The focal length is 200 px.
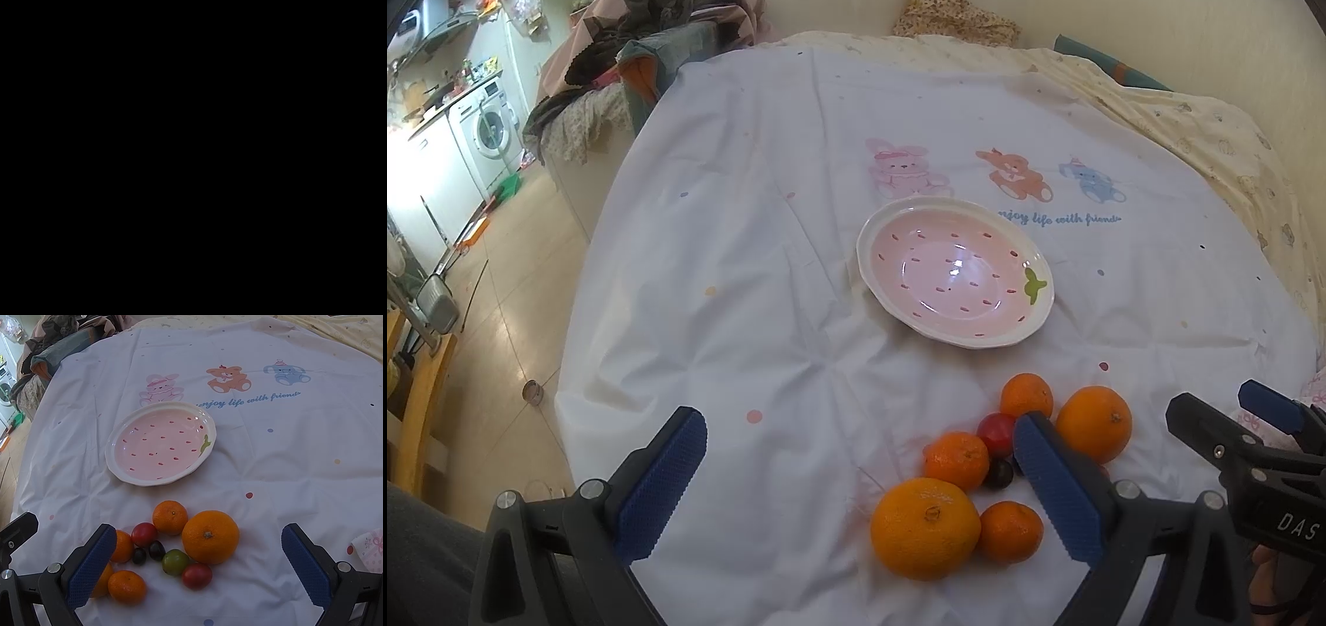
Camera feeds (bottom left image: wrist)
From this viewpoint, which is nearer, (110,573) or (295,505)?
(110,573)

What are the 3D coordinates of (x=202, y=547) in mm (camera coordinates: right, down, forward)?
(10, 79, 194)

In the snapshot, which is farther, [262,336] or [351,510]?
[262,336]

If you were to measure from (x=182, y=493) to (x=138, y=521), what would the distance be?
0.07m

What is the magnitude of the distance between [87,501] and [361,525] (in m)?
0.39

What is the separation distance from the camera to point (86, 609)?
17.6cm

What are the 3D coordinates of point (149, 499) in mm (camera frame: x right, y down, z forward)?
(-62, 42, 286)

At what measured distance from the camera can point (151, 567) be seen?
0.22m

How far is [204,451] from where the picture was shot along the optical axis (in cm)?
31.0

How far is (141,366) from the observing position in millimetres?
545

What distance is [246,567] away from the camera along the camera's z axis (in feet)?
0.65

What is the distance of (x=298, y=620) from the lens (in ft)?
0.47

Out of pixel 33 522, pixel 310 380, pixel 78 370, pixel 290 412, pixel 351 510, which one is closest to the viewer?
pixel 33 522

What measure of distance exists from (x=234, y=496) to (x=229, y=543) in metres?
0.08

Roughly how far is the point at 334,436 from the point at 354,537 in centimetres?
19.7

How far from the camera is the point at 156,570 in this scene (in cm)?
21.2

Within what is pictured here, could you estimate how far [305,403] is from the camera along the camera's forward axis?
0.35 m

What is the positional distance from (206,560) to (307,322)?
1.08 m

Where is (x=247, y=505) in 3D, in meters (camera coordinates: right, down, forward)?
(0.072, 0.046, 0.250)

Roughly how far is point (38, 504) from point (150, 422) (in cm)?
27.9

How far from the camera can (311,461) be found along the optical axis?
27.2cm

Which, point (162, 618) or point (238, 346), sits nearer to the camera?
point (162, 618)

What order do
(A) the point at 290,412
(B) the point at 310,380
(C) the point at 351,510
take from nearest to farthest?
(C) the point at 351,510 < (A) the point at 290,412 < (B) the point at 310,380
